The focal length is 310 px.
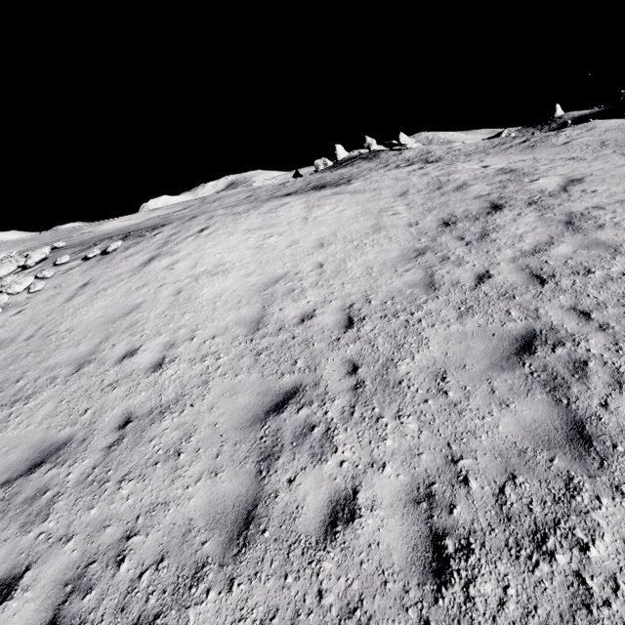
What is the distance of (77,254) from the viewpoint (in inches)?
527

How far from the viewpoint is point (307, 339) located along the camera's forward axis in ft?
21.1

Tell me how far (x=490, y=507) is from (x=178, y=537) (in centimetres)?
359

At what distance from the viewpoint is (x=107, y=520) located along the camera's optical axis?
4.10m

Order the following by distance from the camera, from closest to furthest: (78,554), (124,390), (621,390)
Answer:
(78,554)
(621,390)
(124,390)

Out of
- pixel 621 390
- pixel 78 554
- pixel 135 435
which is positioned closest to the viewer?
pixel 78 554

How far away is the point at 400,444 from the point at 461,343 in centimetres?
230

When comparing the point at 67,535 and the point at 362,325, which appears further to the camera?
the point at 362,325

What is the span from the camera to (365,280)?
26.1 feet

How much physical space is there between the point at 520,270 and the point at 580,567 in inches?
230

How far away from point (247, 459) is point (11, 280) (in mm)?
13615

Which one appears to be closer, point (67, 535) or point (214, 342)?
point (67, 535)

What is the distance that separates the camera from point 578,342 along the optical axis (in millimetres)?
4949

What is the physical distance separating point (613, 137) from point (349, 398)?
26.7 meters

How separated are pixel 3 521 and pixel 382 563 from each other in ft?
17.3

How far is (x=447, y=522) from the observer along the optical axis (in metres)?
3.31

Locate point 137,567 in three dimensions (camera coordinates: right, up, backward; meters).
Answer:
(-2.00, -2.91, -3.57)

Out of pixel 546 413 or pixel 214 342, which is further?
pixel 214 342

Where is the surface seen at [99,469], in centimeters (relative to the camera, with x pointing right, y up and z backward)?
(-329, -242, -482)

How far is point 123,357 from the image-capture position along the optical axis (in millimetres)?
7055

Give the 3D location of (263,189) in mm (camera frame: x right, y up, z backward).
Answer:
(-4683, 11637, -29672)

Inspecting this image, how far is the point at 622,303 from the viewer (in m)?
5.49

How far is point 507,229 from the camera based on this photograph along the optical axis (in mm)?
9008
